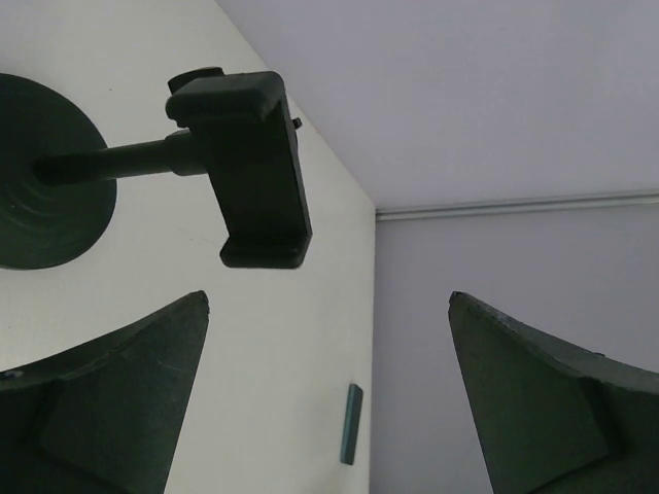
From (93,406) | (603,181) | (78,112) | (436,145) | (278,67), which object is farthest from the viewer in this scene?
(603,181)

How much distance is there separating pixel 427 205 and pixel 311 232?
89.5 cm

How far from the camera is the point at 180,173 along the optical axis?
0.197 meters

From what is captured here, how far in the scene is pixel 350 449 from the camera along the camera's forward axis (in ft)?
2.568

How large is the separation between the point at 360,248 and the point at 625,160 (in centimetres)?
53.8

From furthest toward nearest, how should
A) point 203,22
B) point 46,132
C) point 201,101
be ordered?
point 203,22, point 46,132, point 201,101

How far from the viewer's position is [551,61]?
1.645 feet

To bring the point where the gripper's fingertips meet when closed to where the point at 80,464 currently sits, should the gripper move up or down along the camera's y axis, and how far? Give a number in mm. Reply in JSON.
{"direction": "down", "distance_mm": 23}

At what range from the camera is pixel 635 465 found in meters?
0.061

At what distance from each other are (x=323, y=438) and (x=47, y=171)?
1.915 feet

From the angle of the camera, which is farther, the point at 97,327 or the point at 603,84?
the point at 603,84

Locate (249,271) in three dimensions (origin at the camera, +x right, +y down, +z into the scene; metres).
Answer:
(-0.097, 0.021, 0.478)

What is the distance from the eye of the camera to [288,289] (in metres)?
0.572

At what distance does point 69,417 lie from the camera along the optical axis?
71mm

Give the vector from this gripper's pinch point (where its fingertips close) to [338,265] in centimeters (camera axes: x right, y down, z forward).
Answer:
(1.4, 0.5, 62.1)

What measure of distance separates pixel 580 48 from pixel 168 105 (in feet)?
1.747

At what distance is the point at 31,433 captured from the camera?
6.3 centimetres

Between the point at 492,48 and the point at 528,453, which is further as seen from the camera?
the point at 492,48

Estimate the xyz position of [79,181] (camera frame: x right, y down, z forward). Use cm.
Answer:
(-14.5, -4.1, 22.9)

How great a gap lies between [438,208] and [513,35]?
1.885 feet

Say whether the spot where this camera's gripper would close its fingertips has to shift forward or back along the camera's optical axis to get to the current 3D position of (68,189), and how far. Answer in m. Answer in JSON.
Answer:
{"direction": "forward", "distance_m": 0.105}

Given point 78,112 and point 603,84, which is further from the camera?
point 603,84

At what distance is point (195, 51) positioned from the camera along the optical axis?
397mm

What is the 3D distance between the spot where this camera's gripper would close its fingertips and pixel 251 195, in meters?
0.052

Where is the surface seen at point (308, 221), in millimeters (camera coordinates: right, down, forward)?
(-10, -13, 171)

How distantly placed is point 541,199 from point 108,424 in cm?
101.9

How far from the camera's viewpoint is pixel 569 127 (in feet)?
2.116
